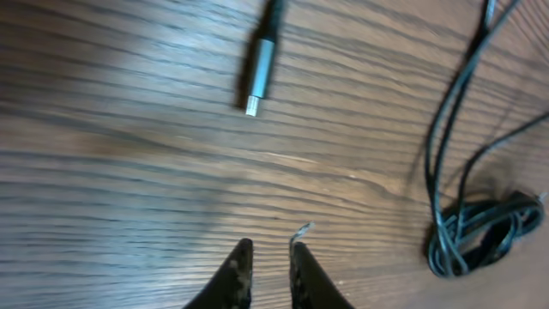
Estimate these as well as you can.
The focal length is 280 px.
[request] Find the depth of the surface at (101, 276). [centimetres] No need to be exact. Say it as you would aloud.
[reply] eleven centimetres
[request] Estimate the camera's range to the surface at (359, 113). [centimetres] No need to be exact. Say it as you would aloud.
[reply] fifteen centimetres
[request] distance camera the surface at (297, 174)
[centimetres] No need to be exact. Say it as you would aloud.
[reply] fourteen centimetres
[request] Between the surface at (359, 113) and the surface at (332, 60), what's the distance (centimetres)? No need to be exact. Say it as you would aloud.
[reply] three centimetres
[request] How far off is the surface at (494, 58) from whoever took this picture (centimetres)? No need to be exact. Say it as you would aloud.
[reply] nineteen centimetres
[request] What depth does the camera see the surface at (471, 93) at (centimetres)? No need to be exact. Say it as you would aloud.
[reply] nineteen centimetres
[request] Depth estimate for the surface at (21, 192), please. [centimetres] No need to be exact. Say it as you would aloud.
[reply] nine centimetres
